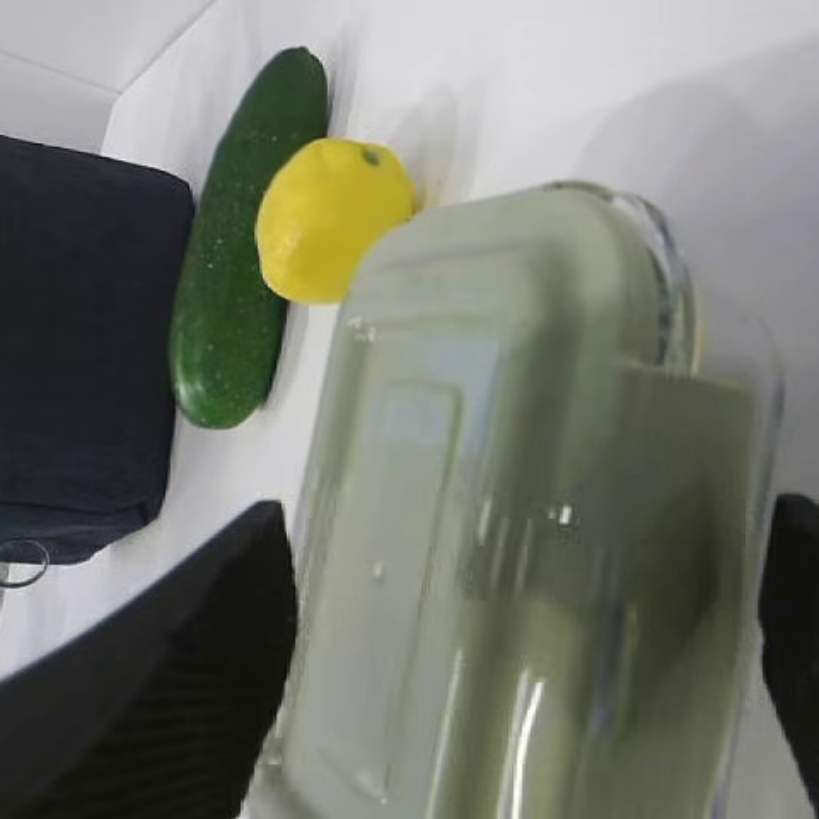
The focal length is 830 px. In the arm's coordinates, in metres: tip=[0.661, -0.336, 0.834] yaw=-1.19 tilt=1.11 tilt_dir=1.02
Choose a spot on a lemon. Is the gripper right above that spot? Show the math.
Lemon: pixel (343, 191)
Going straight down, the gripper lands at: (522, 553)
Offset right in the image ≈ -0.112 m
Offset up in the image ≈ 0.131 m
Image right, in the arm's axes = (cos(yaw), sin(yaw)) = (cos(-1.19), sin(-1.19)) = (0.372, -0.928)
Image up, in the arm's axes = (-sin(yaw), cos(yaw)) = (0.928, 0.372)
Move = offset right × image right + offset up × image up = -0.112 × (0.372, -0.928) + 0.131 × (0.928, 0.372) = (0.080, 0.153) m
New position = tip + move = (0.661, -0.336) + (0.080, 0.153) = (0.741, -0.183) m
Distance to move = √(0.080² + 0.153²) = 0.173 m
Lined up (within 0.02 m)? 0.173 ≥ 0.02, so no
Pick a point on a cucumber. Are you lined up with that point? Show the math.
Cucumber: pixel (229, 319)
Going straight down, the gripper lands at: (522, 553)
Offset right in the image ≈ -0.226 m
Offset up in the image ≈ 0.132 m
Image right, in the arm's axes = (cos(yaw), sin(yaw)) = (cos(-1.19), sin(-1.19)) = (0.372, -0.928)
Image up, in the arm's axes = (-sin(yaw), cos(yaw)) = (0.928, 0.372)
Move = offset right × image right + offset up × image up = -0.226 × (0.372, -0.928) + 0.132 × (0.928, 0.372) = (0.038, 0.259) m
New position = tip + move = (0.661, -0.336) + (0.038, 0.259) = (0.699, -0.077) m
Distance to move = √(0.038² + 0.259²) = 0.262 m
Lined up (within 0.02 m)? 0.262 ≥ 0.02, so no
